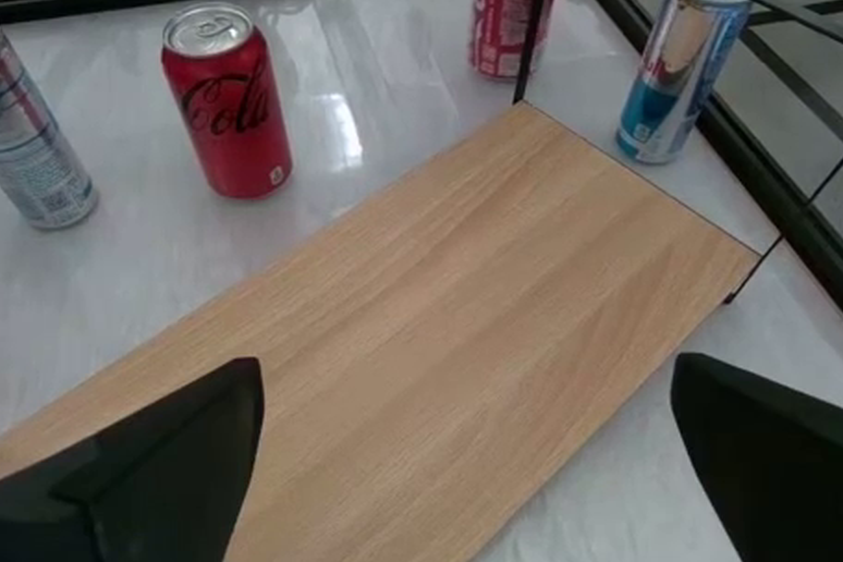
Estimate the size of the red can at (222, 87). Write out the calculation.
Real size: about 12.8 cm
Edge pixels: (202, 4), (250, 196)
Size in pixels = sqrt((250 - 202)^2 + (196 - 4)^2) = 198 px
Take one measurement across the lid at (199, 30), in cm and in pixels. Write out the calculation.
Real size: about 5.4 cm
Edge pixels: (165, 30), (252, 30)
Size in pixels = 252 - 165 = 87 px
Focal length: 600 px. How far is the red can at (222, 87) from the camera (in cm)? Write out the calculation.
Depth = focal length * real size / size in pixels = 600 * 12.8 / 198 = 38.8 cm
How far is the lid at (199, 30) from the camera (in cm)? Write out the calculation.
Depth = focal length * real size / size in pixels = 600 * 5.4 / 87 = 37.2 cm
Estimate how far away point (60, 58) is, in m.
0.562
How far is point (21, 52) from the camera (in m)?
0.567
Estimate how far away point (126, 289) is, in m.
0.406
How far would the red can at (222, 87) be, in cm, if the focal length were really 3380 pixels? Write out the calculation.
Depth = focal length * real size / size in pixels = 3380 * 12.8 / 198 = 218.5 cm
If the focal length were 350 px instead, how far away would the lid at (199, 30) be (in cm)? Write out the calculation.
Depth = focal length * real size / size in pixels = 350 * 5.4 / 87 = 21.7 cm
